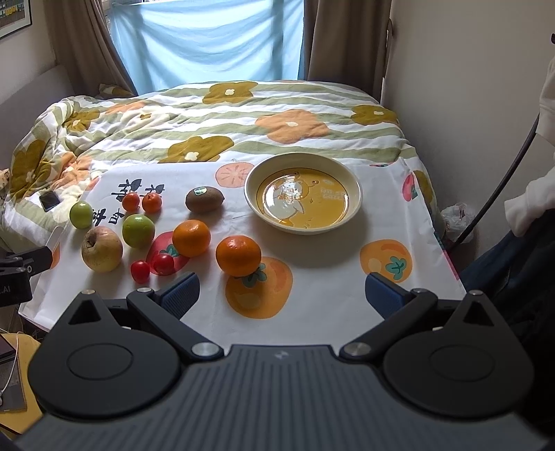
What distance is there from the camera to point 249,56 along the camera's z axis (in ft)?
4.796

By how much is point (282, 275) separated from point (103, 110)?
55.80 inches

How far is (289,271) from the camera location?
0.364 metres

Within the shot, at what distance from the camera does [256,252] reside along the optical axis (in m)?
0.340

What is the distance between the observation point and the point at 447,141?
2.901 feet

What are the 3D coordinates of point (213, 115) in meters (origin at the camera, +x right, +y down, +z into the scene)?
(-0.300, -0.442, 1.075)

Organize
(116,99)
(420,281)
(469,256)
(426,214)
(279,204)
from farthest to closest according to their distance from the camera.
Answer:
(116,99), (469,256), (279,204), (426,214), (420,281)

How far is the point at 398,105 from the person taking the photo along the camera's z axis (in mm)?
1259

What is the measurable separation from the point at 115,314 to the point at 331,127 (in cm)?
104.2

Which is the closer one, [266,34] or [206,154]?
[206,154]

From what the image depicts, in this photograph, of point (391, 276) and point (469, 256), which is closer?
point (391, 276)

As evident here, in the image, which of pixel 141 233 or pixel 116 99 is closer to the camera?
pixel 141 233

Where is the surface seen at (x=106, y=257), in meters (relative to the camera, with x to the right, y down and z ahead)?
(-0.256, 0.065, 0.316)

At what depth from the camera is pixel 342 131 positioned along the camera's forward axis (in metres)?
0.987

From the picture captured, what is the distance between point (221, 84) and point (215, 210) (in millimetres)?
1120

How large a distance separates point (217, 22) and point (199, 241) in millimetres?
1577

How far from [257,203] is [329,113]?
2.685 feet

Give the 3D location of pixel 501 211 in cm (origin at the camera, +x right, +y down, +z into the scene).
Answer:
(71.6, -0.8, 60.8)

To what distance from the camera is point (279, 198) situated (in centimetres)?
45.4

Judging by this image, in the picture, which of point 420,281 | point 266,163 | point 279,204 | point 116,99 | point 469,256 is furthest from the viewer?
point 116,99

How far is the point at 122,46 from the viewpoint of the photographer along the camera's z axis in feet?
4.131

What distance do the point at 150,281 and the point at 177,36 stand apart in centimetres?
165.2

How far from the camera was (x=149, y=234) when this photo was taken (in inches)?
14.57
